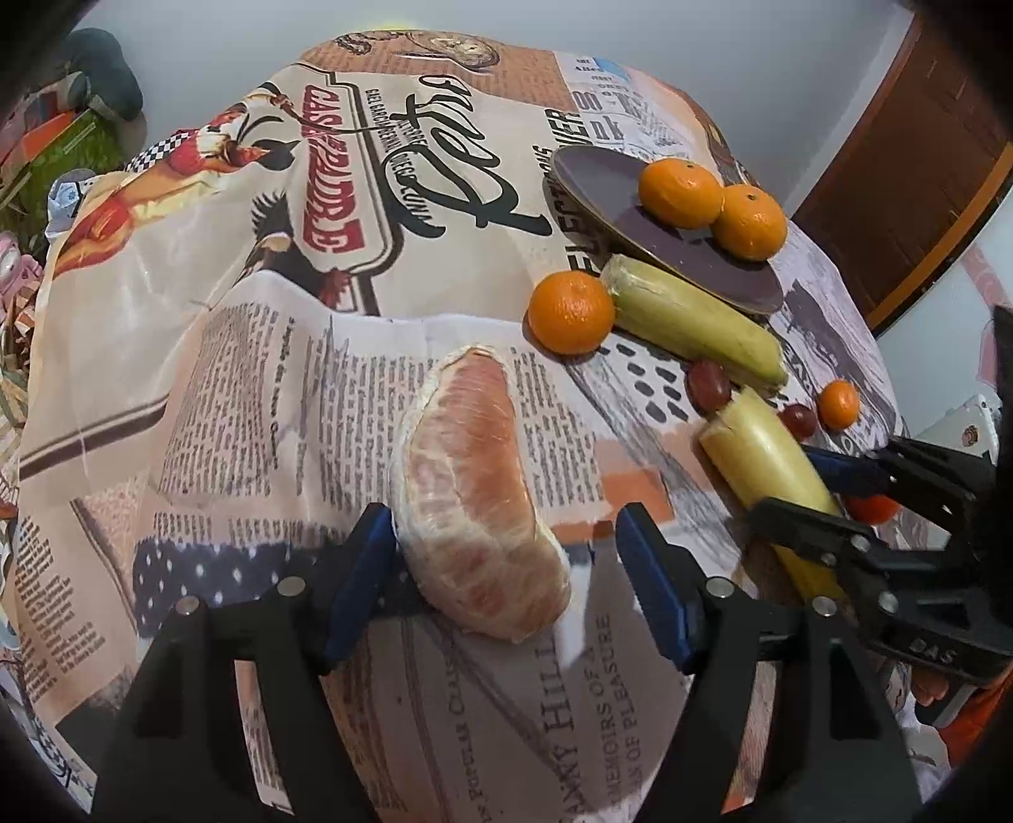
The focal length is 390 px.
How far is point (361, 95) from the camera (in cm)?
26.0
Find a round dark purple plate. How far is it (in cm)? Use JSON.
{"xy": [599, 178], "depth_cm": 24.6}
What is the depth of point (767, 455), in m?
0.129
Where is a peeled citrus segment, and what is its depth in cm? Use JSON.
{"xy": [483, 558], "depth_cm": 9.8}
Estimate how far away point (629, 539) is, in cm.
10.1
